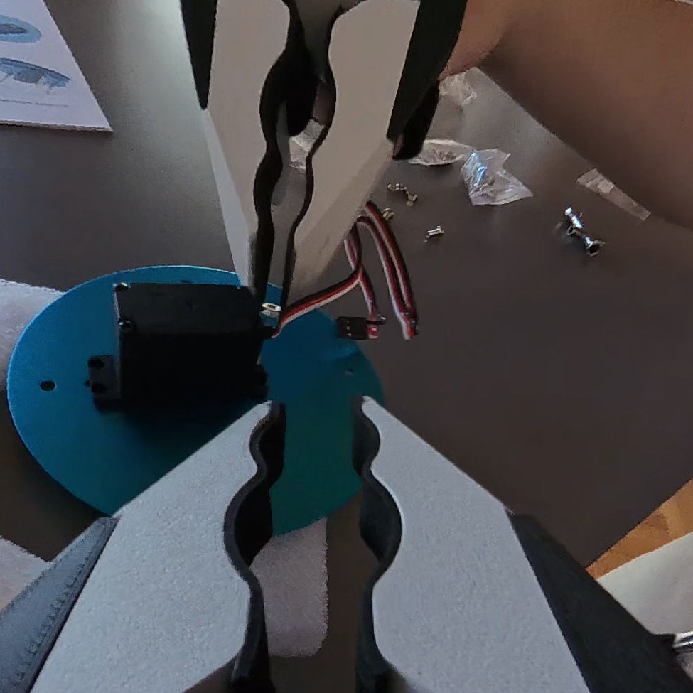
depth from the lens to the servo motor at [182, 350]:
0.16 m.
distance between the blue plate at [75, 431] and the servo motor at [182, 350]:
0.04 m.
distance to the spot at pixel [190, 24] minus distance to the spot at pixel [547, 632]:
0.14 m.
